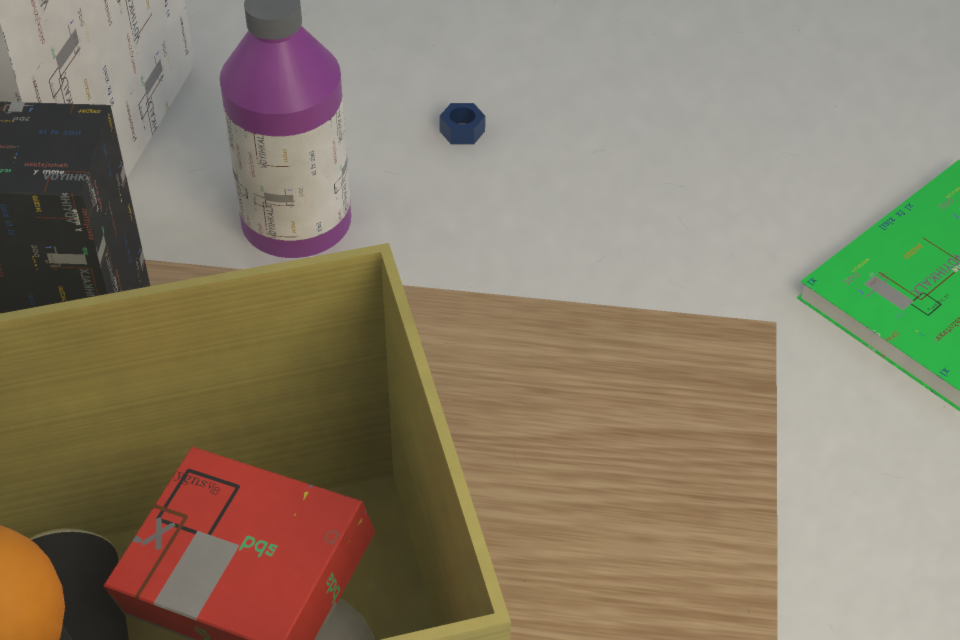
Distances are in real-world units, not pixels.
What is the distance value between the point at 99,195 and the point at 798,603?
396 mm

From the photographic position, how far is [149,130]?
3.210 feet

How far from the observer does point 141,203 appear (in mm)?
945

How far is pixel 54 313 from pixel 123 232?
0.133 m

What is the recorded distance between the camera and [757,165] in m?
0.973

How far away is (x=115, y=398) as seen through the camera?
70.3cm

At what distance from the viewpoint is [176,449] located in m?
0.741

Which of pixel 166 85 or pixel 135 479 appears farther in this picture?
pixel 166 85

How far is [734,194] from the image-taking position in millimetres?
955

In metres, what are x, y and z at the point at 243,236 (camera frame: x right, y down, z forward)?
(-0.143, -0.051, 0.926)

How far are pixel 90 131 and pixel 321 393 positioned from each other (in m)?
0.167

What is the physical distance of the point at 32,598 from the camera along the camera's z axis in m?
0.596

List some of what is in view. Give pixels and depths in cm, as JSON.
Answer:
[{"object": "box", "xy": [240, 554], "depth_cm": 64.6}]

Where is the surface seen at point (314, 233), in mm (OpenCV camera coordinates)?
(-98, -51, 903)

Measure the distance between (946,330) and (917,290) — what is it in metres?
0.032

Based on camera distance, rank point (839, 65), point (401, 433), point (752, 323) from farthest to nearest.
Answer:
1. point (839, 65)
2. point (752, 323)
3. point (401, 433)

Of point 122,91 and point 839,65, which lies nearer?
point 122,91

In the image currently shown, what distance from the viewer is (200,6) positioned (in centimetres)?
108.0
